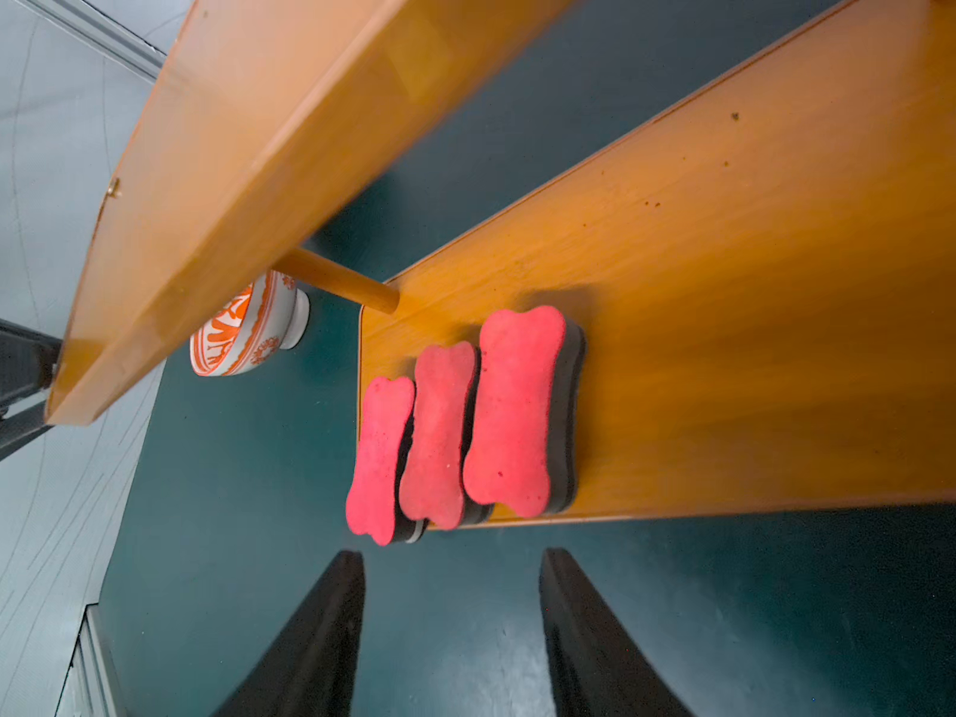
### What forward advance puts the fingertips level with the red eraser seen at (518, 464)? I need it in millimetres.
Approximately 48 mm.

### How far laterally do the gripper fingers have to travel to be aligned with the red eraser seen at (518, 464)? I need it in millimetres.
25 mm right.

